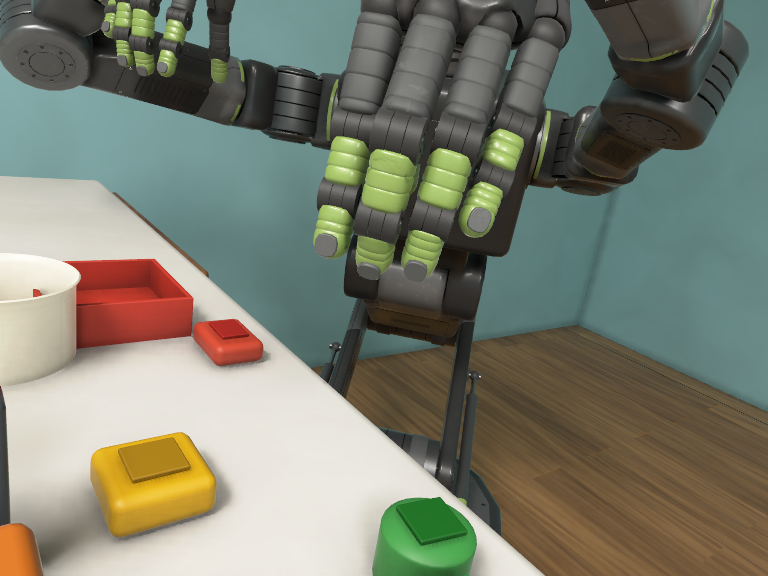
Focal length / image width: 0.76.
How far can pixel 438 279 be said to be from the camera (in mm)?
1008

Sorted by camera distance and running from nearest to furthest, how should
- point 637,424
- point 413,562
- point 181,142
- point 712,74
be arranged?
point 413,562, point 712,74, point 181,142, point 637,424

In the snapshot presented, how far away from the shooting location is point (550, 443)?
1956 mm

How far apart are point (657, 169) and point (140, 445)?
296.5cm

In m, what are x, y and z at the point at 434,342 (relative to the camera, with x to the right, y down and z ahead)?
(0.122, 0.131, 1.413)

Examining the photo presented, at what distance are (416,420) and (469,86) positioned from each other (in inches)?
72.38

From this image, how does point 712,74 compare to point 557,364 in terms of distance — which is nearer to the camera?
point 712,74

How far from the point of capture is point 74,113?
147.5 centimetres

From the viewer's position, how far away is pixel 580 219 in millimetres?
2905

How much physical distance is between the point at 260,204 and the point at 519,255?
1.338m

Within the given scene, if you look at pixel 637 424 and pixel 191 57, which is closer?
pixel 191 57

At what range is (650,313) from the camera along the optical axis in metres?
2.880

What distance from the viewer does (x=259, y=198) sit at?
185.1 centimetres

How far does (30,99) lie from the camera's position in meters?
1.412

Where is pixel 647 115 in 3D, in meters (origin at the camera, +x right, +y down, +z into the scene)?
(0.224, -0.146, 0.497)

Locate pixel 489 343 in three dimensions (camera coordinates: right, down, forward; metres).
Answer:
(0.493, 0.259, 2.738)

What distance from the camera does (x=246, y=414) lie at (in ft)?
1.266

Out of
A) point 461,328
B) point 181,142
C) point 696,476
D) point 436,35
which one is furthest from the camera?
point 696,476

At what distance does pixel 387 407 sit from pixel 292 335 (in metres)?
0.427

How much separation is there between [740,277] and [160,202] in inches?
93.04

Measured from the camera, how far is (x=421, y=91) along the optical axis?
191mm

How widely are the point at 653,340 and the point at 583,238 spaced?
1.982ft

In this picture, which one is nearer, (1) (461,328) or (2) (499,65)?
(2) (499,65)
